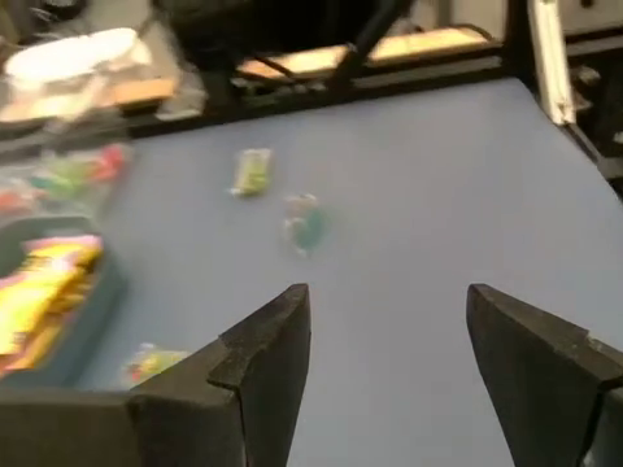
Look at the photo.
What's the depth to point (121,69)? 1.464 m
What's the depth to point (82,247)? 0.348 m
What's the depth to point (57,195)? 0.455 m
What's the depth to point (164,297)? 0.353 m
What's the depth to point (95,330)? 0.335 m
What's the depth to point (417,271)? 0.317 m
